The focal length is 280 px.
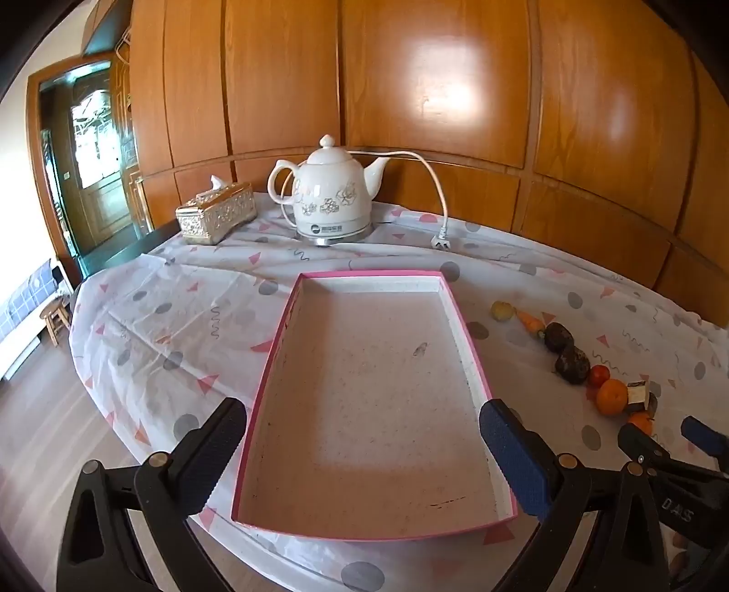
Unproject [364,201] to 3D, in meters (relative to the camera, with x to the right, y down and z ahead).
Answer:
(0.003, -0.211, 0.480)

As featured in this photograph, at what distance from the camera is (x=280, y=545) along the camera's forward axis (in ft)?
0.498

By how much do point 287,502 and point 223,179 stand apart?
893 millimetres

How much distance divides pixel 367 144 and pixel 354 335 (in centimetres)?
44.2

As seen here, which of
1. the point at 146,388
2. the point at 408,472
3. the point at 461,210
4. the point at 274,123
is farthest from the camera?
the point at 274,123

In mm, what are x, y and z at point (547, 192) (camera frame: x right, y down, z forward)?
(357, -240, 414)

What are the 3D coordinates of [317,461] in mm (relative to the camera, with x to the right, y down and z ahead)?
(-35, 114, 198)

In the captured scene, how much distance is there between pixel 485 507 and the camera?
159 millimetres

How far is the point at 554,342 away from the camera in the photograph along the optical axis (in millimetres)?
284

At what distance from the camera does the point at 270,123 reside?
562mm

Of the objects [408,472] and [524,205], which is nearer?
[408,472]

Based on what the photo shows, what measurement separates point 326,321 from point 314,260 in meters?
0.142

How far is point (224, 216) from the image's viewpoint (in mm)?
550

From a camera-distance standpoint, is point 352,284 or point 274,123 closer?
point 352,284

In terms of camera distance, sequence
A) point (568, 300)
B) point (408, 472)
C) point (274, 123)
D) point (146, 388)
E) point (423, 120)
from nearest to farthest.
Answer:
point (408, 472) < point (146, 388) < point (568, 300) < point (423, 120) < point (274, 123)

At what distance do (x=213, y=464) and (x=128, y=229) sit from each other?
3174 mm

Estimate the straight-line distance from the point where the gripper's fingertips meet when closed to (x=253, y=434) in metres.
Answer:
0.118

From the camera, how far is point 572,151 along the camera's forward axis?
33.7 centimetres

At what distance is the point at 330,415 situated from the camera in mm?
233

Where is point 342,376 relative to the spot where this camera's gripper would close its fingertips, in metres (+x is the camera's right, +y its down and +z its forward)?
(-0.019, 0.023, 0.136)

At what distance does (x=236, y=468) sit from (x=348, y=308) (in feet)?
0.741

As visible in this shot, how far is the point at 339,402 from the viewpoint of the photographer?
0.800 feet

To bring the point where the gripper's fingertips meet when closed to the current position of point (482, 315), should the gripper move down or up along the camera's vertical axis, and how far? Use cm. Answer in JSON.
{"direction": "up", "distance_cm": 3.6}

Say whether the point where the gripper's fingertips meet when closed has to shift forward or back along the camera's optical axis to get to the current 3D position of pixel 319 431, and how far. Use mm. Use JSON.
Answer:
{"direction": "forward", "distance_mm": 90}

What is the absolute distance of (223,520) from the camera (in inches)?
6.43

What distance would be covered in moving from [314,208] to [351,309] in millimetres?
225

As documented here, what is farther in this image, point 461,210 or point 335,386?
point 461,210
